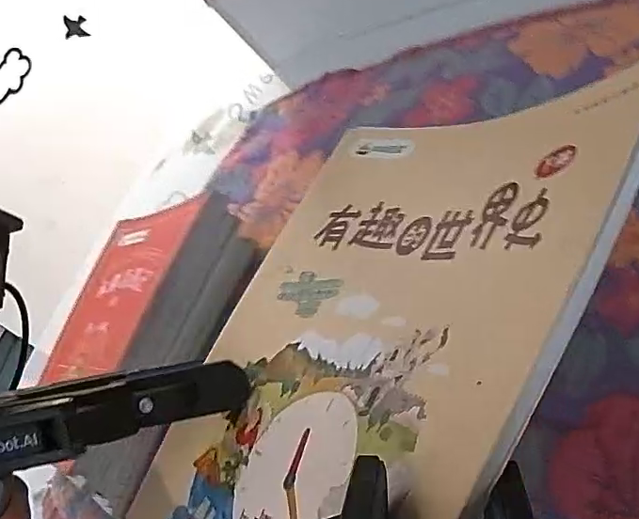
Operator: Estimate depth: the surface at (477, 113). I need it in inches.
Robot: Approx. 14.0in
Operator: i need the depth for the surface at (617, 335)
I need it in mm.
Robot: Approx. 199mm
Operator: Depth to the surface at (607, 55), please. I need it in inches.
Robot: Approx. 12.1in
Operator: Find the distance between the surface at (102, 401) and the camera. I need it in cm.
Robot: Approx. 18.3cm
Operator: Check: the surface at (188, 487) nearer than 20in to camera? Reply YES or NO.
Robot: YES
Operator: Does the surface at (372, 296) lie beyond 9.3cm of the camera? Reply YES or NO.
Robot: YES
